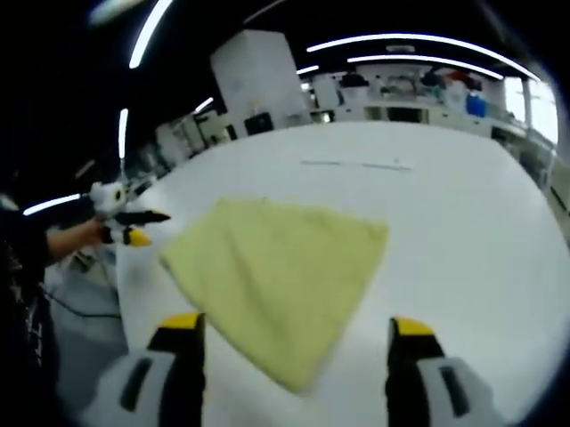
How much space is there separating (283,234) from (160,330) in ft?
0.652

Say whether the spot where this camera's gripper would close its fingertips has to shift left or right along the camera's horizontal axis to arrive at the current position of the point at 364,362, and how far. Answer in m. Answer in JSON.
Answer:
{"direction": "right", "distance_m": 0.046}

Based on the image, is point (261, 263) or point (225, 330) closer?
point (225, 330)

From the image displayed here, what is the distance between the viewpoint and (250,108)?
2643 mm

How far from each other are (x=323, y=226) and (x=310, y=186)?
0.485ft

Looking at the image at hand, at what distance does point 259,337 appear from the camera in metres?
0.154

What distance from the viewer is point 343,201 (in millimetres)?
301

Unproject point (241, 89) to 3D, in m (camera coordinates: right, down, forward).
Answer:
(-0.858, -2.383, 2.458)

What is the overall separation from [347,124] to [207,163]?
81.3 cm

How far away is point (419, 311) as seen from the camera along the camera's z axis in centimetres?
12.7

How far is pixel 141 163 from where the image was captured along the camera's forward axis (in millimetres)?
3552

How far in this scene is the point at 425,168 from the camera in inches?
12.47

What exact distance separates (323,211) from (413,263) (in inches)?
6.20

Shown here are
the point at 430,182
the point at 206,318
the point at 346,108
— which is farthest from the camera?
the point at 346,108

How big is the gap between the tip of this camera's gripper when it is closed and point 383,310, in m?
0.072

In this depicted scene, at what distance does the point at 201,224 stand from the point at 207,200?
14.5 centimetres

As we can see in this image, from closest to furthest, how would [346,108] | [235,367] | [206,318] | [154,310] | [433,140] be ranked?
1. [235,367]
2. [206,318]
3. [154,310]
4. [433,140]
5. [346,108]

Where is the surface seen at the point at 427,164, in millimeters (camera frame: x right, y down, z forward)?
(312, -149, 329)

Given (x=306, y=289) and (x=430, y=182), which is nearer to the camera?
(x=306, y=289)

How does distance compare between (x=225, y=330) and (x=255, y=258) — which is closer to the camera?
(x=225, y=330)

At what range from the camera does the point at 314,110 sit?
225.1cm

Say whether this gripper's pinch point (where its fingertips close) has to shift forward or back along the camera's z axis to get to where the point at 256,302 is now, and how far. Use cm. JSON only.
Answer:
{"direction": "forward", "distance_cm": 5.8}

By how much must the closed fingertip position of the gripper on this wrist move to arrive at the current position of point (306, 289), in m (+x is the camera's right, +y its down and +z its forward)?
(0.003, 0.005, 0.050)

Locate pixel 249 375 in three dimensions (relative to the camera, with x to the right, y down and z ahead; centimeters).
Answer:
(-3.8, 13.2, 12.6)

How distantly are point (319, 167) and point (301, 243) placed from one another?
0.277 m

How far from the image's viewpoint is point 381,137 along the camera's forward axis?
21.18 inches

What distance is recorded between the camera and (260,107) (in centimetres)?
256.7
